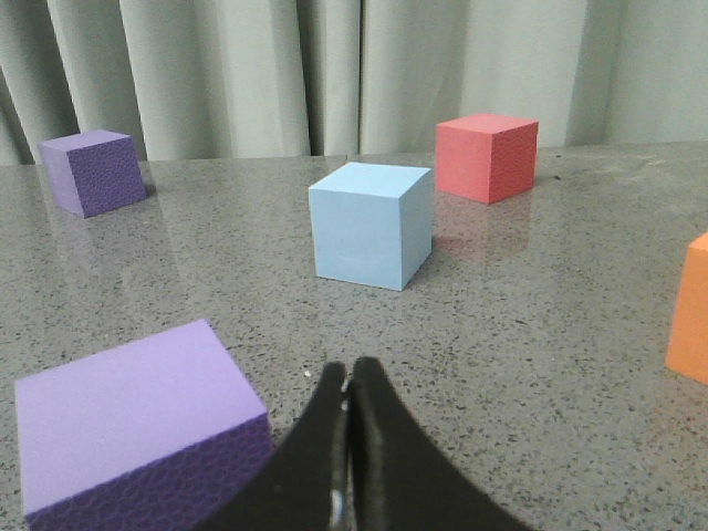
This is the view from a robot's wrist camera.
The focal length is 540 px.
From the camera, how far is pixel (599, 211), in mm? Approximately 429 millimeters.
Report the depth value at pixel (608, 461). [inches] 8.1 inches from the camera.
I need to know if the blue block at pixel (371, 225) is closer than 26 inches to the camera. yes
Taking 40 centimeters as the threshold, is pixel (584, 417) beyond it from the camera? no
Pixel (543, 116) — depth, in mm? Estimated at 597 millimeters.
